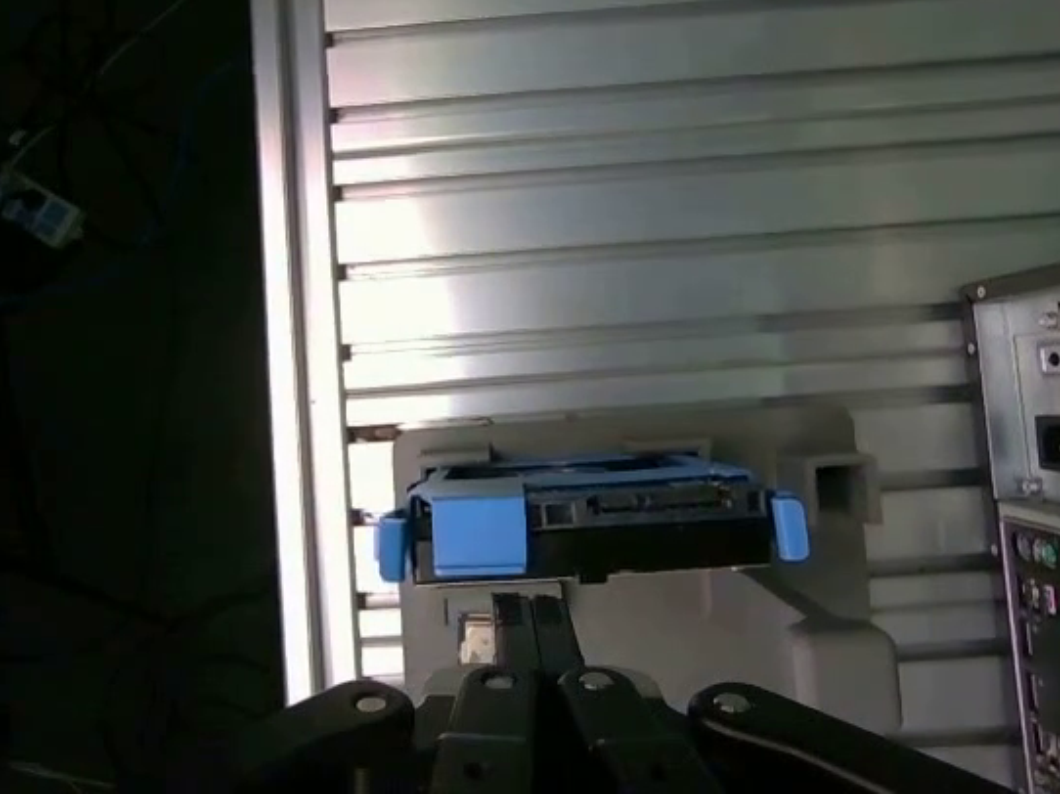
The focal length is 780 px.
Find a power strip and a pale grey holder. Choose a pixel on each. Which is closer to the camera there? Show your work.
Power strip: at (12, 194), depth ≈ 123.0 cm
Pale grey holder: at (824, 617), depth ≈ 23.9 cm
Compare the depths: 23.9 < 123.0
Answer: pale grey holder
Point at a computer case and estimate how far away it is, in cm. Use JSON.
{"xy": [1035, 480], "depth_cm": 34.2}
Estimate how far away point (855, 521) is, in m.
0.360
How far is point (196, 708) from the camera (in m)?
1.185
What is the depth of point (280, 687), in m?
1.184
